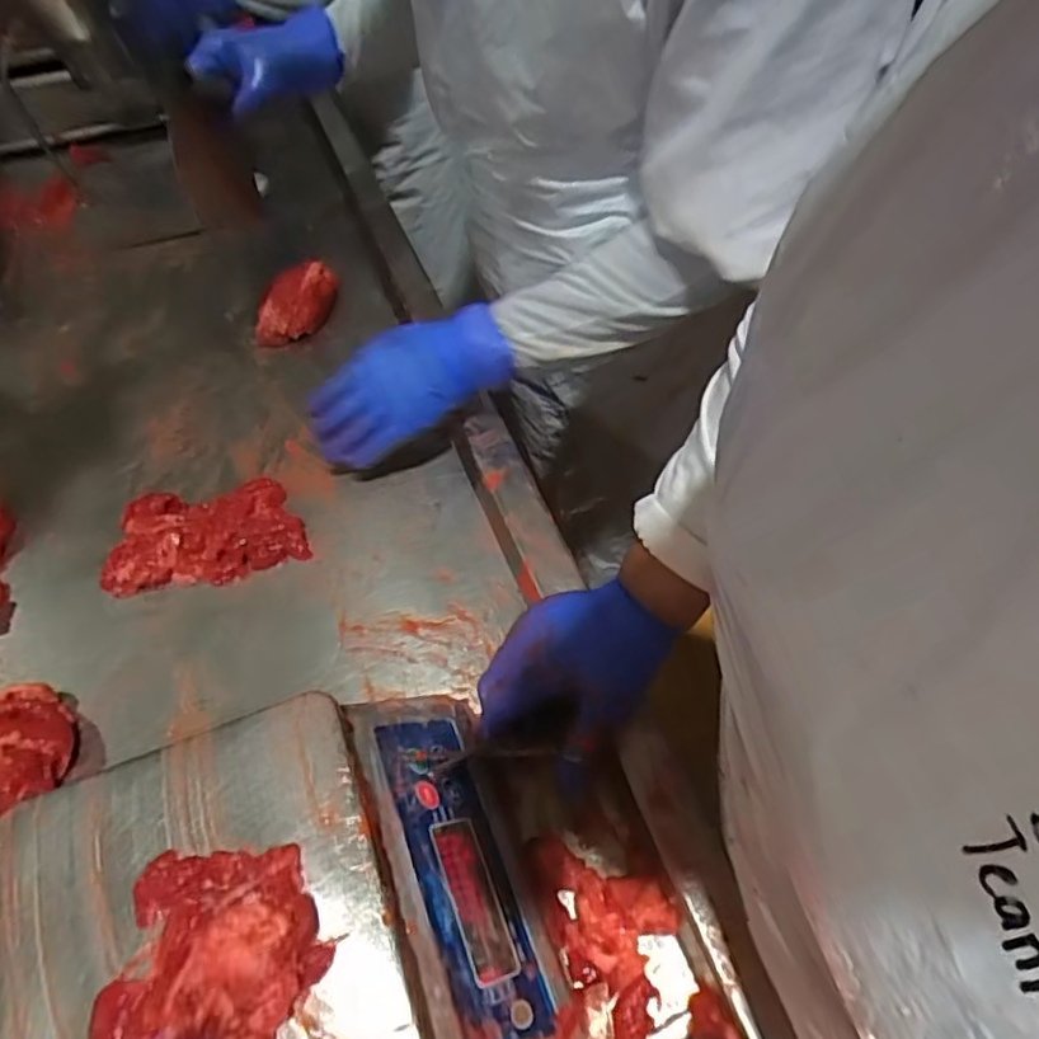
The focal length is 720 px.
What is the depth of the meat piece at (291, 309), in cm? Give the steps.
Endpoints: (319, 260), (275, 347)
True size ≈ 9.9 cm
Size in pixels = sqrt((319 - 275)^2 + (347 - 260)^2) = 97 px
Depth = focal length * true size / size in pixels = 720 * 9.9 / 97 = 73.5 cm
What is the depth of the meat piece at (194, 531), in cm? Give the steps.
Endpoints: (100, 573), (309, 542)
True size ≈ 17.9 cm
Size in pixels = sqrt((309 - 100)^2 + (573 - 542)^2) = 211 px
Depth = focal length * true size / size in pixels = 720 * 17.9 / 211 = 61.1 cm
